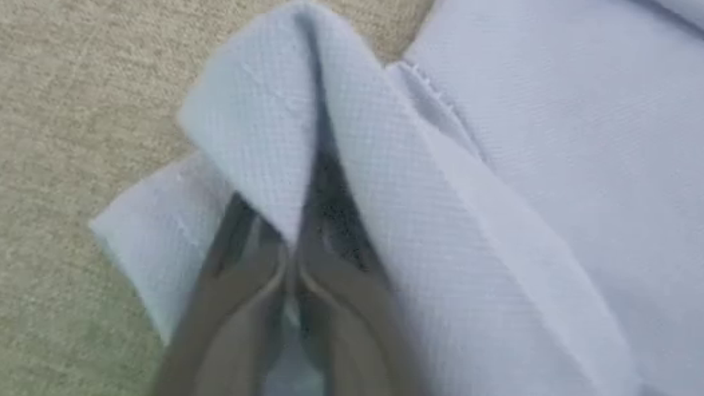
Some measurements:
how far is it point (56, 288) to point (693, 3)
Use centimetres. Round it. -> I'd say 16 cm.
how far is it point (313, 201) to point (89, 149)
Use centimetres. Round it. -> I'd say 6 cm.
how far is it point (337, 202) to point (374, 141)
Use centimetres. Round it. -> I'd say 1 cm.
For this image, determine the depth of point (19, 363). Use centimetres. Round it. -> It's about 11 cm away.
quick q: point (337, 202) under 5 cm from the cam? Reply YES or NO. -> NO.
